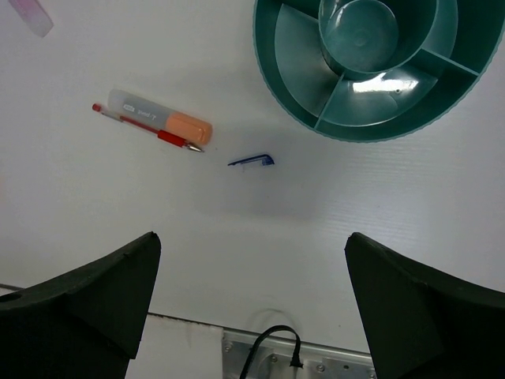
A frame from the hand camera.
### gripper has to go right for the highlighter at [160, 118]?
No.

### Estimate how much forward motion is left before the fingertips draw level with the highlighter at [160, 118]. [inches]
About 7.9 in.

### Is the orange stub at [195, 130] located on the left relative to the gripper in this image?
Yes.

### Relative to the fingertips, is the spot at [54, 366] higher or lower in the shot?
In the shot, the spot at [54, 366] appears lower than the fingertips.

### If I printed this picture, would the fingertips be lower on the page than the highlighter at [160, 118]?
Yes.

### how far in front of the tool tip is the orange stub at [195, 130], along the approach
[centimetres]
Around 17.9 cm forward.

